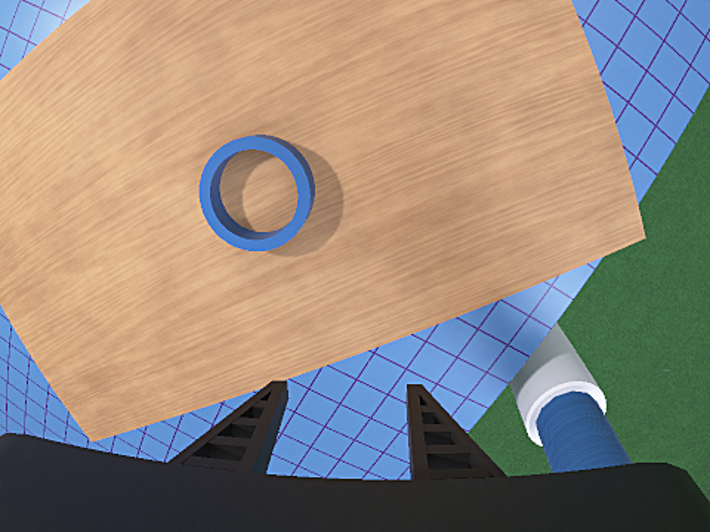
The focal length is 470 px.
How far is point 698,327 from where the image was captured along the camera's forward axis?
1.142m

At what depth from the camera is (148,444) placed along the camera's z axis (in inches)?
20.41

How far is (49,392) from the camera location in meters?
0.510

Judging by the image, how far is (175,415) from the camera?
497 mm

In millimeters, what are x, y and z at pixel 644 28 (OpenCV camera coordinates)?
(248, -209, 320)

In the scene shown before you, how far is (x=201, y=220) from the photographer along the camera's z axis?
414 mm

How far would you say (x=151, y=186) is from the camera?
407mm

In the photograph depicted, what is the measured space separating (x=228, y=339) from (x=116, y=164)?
20.2 cm

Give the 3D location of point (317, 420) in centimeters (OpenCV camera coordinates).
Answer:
(-4.1, 16.3, 48.0)

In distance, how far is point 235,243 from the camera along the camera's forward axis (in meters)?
0.393

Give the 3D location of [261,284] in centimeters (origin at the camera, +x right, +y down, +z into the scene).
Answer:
(-8.7, 1.7, 43.0)

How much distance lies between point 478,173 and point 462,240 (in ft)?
0.196

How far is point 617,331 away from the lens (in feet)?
3.829

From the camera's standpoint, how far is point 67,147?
0.399m
